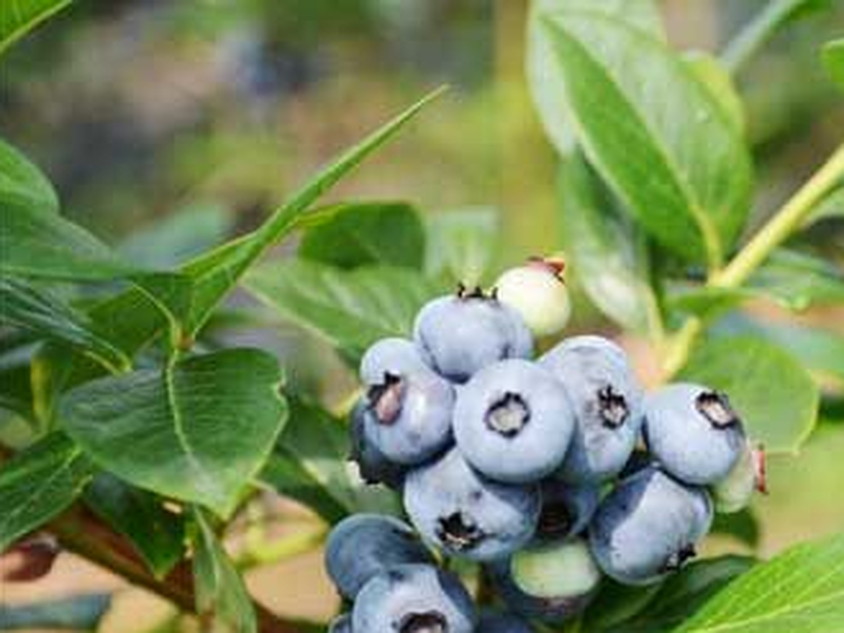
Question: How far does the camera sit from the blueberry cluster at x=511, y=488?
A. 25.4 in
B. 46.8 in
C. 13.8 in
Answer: C

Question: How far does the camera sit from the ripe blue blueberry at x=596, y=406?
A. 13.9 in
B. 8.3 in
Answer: A

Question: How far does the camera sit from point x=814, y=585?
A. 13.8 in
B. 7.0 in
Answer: A

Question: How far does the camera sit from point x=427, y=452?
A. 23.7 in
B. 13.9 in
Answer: B

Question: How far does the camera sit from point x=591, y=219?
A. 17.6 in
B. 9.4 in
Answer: A

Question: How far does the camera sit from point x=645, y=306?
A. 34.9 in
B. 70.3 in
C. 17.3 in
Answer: C

